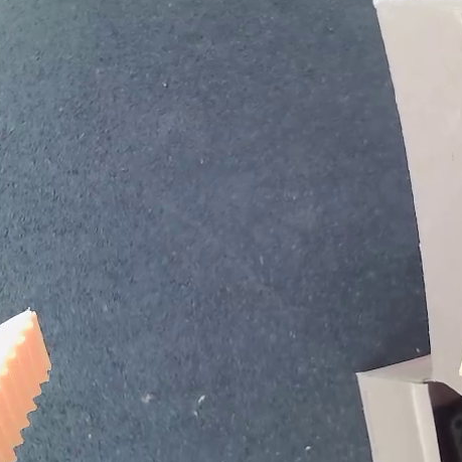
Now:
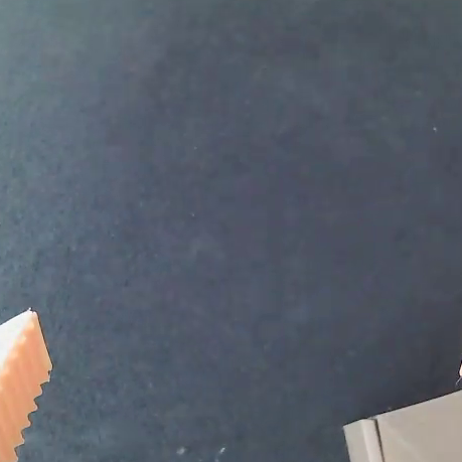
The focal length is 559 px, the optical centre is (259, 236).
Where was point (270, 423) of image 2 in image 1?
[259, 366]
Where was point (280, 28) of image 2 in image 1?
out of view
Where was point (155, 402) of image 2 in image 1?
[107, 333]
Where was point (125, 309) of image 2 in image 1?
[71, 206]
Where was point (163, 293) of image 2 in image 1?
[121, 185]
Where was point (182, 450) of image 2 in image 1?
[142, 400]
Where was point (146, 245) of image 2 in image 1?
[102, 121]
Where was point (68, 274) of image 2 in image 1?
[2, 161]
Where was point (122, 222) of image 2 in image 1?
[73, 94]
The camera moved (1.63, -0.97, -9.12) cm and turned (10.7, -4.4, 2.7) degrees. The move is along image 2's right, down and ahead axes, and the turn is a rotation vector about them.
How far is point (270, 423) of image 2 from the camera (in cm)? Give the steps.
Match in image 1: (259, 366)
Lens distortion: too large to triangulate
Depth by eye ≈ 32.8 cm
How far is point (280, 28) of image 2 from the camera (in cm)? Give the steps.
Match in image 1: out of view, so can't triangulate
Depth by eye ≈ 45.3 cm
